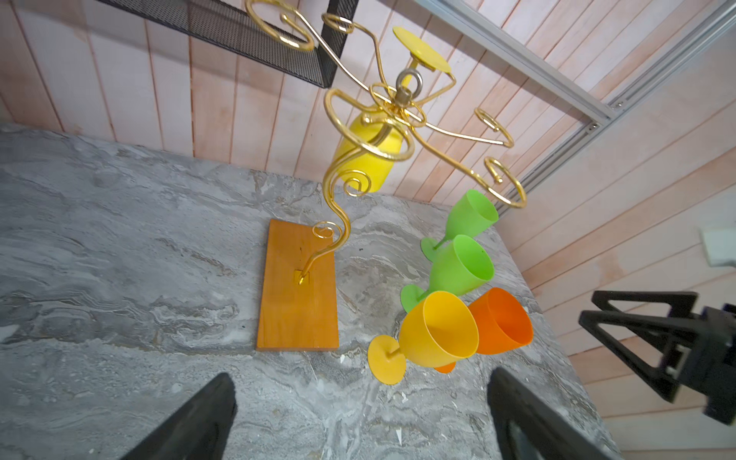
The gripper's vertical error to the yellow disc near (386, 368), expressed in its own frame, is 28 cm down.
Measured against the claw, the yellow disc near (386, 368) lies right.
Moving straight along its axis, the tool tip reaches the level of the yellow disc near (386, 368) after 22 cm.
